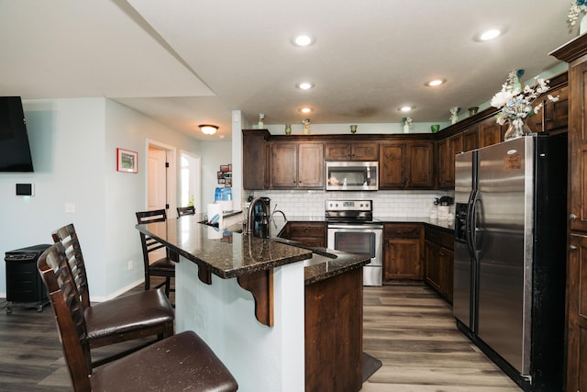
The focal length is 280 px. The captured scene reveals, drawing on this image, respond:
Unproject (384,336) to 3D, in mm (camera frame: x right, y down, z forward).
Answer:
(811, 1247, 2447)

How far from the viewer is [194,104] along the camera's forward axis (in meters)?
3.58

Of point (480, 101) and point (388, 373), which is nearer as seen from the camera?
point (388, 373)

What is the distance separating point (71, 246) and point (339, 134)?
140 inches

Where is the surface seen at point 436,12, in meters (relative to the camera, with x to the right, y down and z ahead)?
(0.89, -1.14, 1.72)

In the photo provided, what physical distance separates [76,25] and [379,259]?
3894 millimetres

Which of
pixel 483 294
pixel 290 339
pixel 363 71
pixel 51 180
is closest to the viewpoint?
pixel 290 339

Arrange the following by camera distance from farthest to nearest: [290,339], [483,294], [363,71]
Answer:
[363,71], [483,294], [290,339]

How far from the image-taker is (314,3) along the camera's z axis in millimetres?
1629

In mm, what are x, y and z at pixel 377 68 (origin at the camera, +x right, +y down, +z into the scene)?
(760, -1155, 2494)

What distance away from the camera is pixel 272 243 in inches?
48.3

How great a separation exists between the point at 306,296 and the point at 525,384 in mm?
1724

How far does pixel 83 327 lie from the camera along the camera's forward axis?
1.02 m

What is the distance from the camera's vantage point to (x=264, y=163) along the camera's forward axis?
4.21 m

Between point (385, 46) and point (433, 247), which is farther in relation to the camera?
point (433, 247)

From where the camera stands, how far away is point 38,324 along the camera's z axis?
8.78ft

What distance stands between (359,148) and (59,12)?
139 inches

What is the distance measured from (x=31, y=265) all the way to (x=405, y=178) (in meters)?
4.82

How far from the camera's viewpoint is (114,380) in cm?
91

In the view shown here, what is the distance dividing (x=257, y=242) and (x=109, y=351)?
1.98 metres

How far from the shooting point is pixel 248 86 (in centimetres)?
293

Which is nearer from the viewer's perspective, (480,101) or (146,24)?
(146,24)

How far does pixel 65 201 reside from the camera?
3.38m
